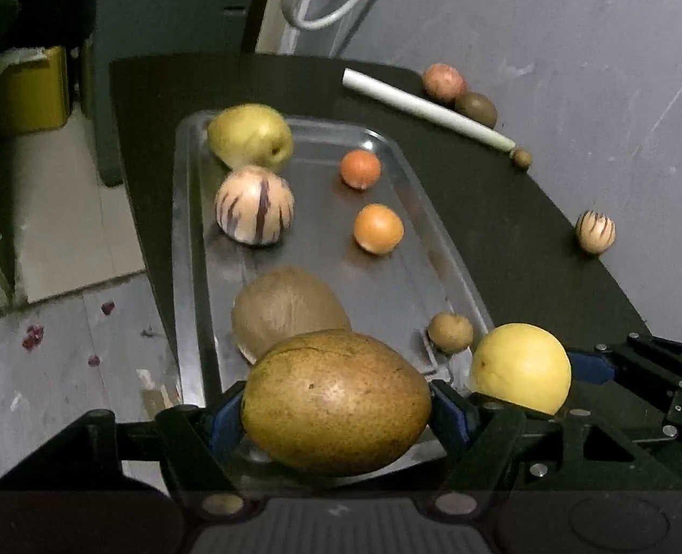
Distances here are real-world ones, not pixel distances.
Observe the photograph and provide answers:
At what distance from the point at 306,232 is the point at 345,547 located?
0.835 feet

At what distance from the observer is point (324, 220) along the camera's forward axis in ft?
0.995

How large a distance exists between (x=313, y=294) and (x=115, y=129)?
252mm

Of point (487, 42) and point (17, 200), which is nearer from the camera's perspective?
point (487, 42)

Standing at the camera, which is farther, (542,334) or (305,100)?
(305,100)

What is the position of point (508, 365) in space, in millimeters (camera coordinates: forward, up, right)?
(185, -44, 84)

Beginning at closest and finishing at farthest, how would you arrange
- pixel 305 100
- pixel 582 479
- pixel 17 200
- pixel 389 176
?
pixel 582 479 → pixel 389 176 → pixel 305 100 → pixel 17 200

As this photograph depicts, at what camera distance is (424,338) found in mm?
265

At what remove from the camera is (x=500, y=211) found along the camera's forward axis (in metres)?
0.404

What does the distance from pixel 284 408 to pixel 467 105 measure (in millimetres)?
505

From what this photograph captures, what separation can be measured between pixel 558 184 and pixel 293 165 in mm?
359

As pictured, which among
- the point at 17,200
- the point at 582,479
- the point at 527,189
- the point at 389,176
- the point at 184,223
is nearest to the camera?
the point at 582,479

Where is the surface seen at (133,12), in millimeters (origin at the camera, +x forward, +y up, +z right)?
(762, 692, -534)

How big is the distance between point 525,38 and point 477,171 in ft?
0.745

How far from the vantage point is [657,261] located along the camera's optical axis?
37.2 cm

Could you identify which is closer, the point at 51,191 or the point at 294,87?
the point at 294,87

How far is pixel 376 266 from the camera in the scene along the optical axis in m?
0.291

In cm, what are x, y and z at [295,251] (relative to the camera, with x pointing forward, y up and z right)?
(27.5, 1.8, -3.1)

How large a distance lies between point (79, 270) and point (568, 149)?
1.177 m

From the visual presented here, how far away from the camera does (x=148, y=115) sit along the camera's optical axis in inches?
12.50

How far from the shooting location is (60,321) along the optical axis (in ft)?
2.869

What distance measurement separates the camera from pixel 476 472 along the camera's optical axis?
7.2cm

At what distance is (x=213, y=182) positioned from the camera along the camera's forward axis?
0.290 meters
